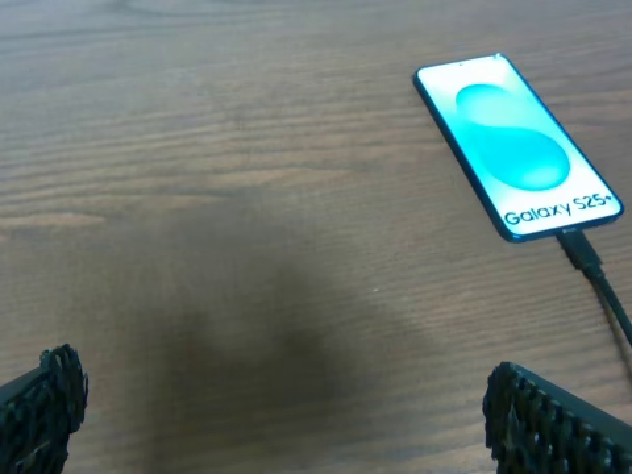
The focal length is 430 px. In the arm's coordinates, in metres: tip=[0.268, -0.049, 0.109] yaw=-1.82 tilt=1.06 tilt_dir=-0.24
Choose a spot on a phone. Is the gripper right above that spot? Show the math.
Phone: pixel (547, 195)
Where the gripper would land: (288, 459)
Gap right in the picture ≈ 0.157 m
Gap up in the picture ≈ 0.141 m
Picture right, in the arm's axes = (cos(yaw), sin(yaw)) = (cos(-1.82), sin(-1.82)) = (-0.247, -0.969)
Picture up, in the arm's axes = (-sin(yaw), cos(yaw)) = (0.969, -0.247)
Move = gap right × picture right + gap up × picture up = 0.157 × (-0.247, -0.969) + 0.141 × (0.969, -0.247) = (0.098, -0.187) m
New position = tip + move = (0.268, -0.049) + (0.098, -0.187) = (0.366, -0.236) m
Distance to move = √(0.098² + (-0.187)²) = 0.211 m
Lined up (within 0.02 m)? 0.211 ≥ 0.02, so no
